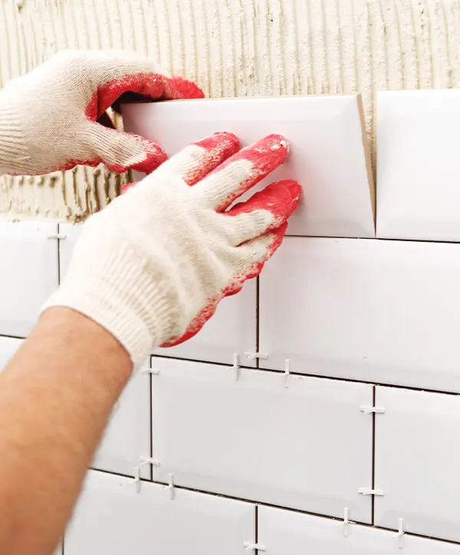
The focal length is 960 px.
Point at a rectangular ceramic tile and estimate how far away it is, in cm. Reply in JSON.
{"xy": [309, 155], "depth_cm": 71.3}
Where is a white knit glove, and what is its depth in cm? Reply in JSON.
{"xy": [178, 243], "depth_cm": 61.3}
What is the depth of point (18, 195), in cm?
87.4
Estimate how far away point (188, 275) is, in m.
0.616
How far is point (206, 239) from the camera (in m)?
0.634
